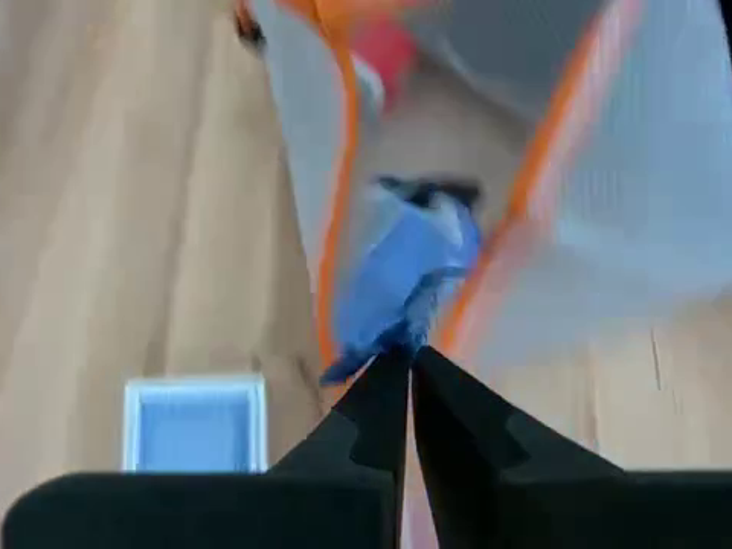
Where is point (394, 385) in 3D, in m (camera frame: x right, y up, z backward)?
(0.005, -0.019, -0.083)

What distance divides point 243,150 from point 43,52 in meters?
0.141

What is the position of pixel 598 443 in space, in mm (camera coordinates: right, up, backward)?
(118, -85, -251)

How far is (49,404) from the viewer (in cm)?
24.3

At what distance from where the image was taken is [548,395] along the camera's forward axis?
256 mm

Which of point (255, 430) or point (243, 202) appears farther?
point (243, 202)

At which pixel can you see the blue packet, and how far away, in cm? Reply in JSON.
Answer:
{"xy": [394, 339], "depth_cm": 10.0}

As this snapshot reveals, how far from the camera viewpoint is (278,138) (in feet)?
0.940

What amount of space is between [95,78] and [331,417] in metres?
0.303

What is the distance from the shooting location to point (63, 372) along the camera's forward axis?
9.74 inches

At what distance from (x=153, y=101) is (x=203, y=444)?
19.8cm

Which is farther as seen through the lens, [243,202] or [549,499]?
[243,202]

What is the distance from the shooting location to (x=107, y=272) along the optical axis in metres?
0.262

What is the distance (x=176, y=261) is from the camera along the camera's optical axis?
265 mm

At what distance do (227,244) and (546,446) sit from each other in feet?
0.759

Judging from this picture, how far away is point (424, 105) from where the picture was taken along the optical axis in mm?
296

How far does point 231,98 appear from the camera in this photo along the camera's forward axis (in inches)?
11.48

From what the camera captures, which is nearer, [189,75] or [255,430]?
[255,430]
